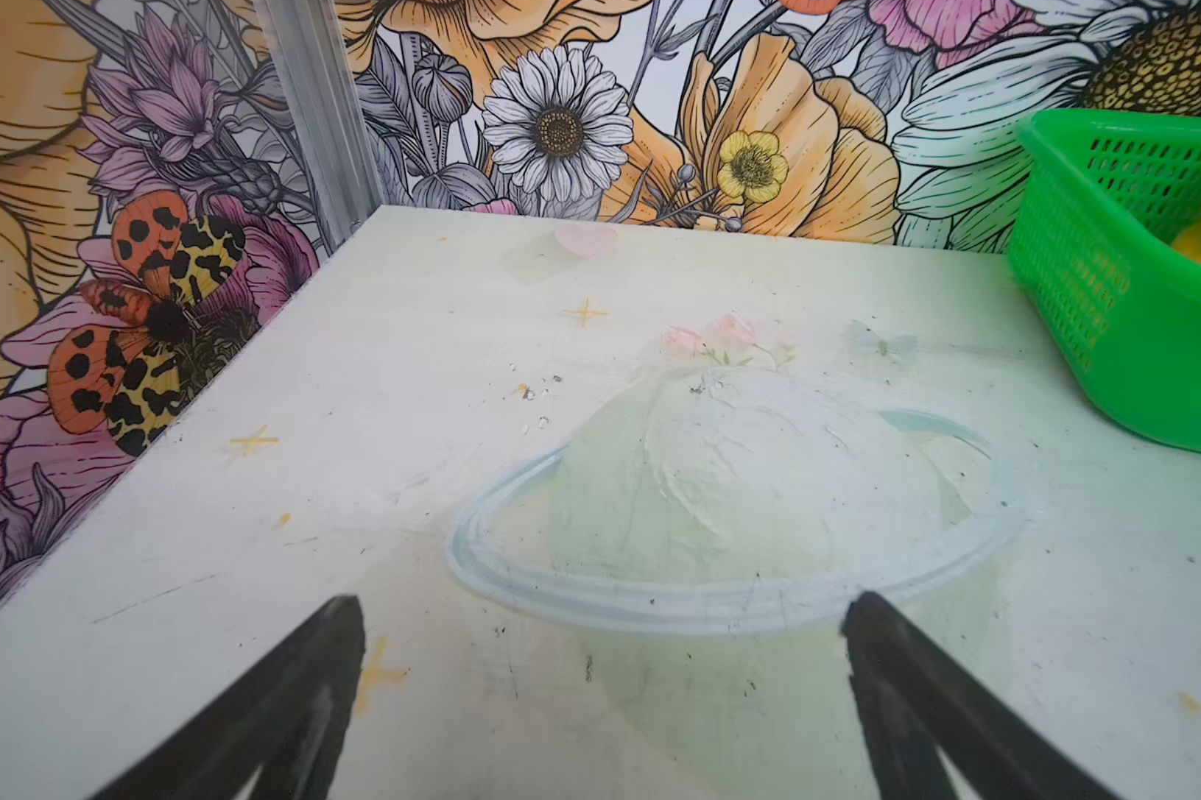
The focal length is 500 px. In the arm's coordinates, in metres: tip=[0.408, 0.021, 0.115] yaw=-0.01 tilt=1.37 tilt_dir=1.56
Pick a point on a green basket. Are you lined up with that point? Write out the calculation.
Green basket: pixel (1196, 358)
Where the gripper would land if it went straight down: (595, 786)
Offset right in the picture ≈ 0.271 m
Offset up in the picture ≈ 0.128 m
Picture right, in the arm's axes = (cos(yaw), sin(yaw)) = (cos(-0.01), sin(-0.01)) = (1.000, -0.010)
Picture up, in the arm's axes = (-sin(yaw), cos(yaw)) = (0.010, 1.000)
Move = offset right × picture right + offset up × picture up = 0.271 × (1.000, -0.010) + 0.128 × (0.010, 1.000) = (0.272, 0.125) m
Goal = tip + move = (0.408, 0.021) + (0.272, 0.125) = (0.680, 0.146) m
Distance to move = √(0.272² + 0.125²) = 0.299 m
Lined up (within 0.02 m)? 0.299 ≥ 0.02, so no
